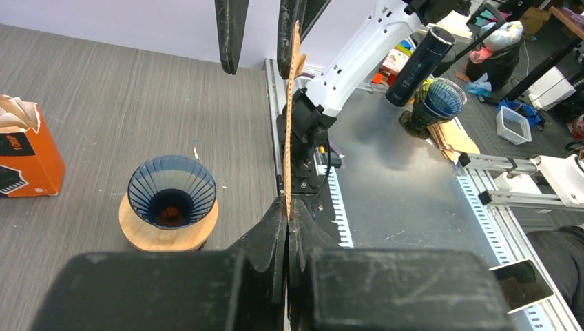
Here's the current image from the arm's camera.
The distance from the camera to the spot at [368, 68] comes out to 18 inches.
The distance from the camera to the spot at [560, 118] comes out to 124 inches.
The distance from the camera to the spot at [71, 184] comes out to 18 inches.
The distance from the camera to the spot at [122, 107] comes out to 22 inches.
